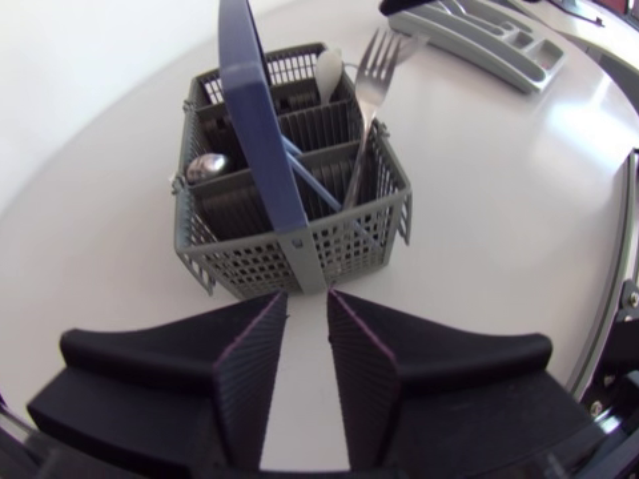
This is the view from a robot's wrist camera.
1. Could you check which is nearer to the camera, pixel (148, 282) or pixel (123, 101)?
pixel (148, 282)
2. Which sits further from the lens, pixel (285, 451) or pixel (457, 234)?
pixel (457, 234)
3. Please determine how far apart pixel (278, 394) and pixel (285, 451) are. Use centimeters.
5.3 cm
4. Pixel (449, 370) — depth (centimeters)?
3.7 cm
5. Can you see whether pixel (278, 394) or pixel (188, 284) is farther from the camera?
pixel (188, 284)
6. Taking depth into account, what's the distance between pixel (188, 284) and pixel (457, 234) (centimeters)?
27.7 cm
7. Estimate, in the real 3D scene, the distance from pixel (123, 101) to pixel (449, 370). Use centimeters.
72.4 cm
